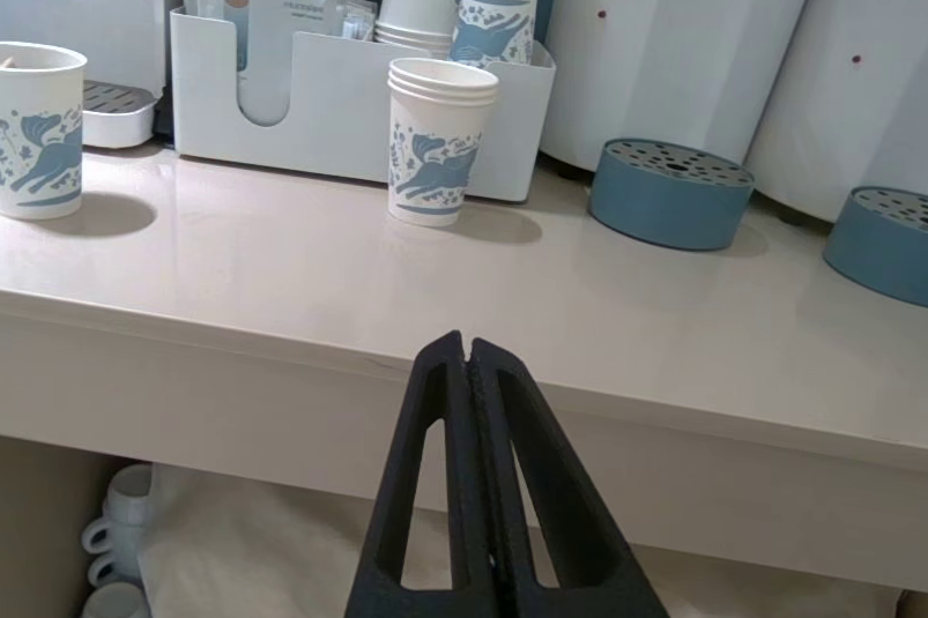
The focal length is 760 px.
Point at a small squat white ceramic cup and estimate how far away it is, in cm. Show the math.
Position in the image: (444, 94)
Edge pixels: (423, 224), (446, 62)
Apparent span = √((446 − 423)² + (224 − 62)²) = 164 px
True span ≈ 11.0 cm
Depth = focal length × true span / apparent span = 760 × 11.0 / 164 = 51.0 cm
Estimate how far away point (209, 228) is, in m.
0.486
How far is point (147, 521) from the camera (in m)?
0.718
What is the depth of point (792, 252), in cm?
60.0
